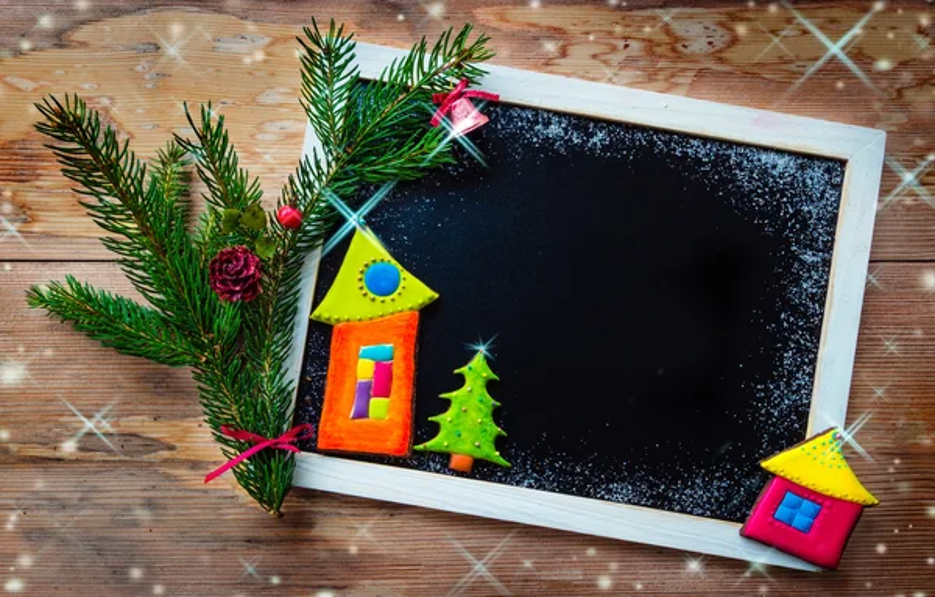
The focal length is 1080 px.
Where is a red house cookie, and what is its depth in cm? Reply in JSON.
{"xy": [809, 502], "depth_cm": 61.1}
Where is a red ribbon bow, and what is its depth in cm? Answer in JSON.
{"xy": [261, 445], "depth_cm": 59.2}
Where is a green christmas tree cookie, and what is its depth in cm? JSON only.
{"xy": [468, 420], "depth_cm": 61.0}
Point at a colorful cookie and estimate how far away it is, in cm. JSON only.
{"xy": [371, 353], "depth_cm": 60.9}
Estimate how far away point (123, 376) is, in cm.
63.4
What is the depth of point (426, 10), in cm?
64.0
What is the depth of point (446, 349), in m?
0.62
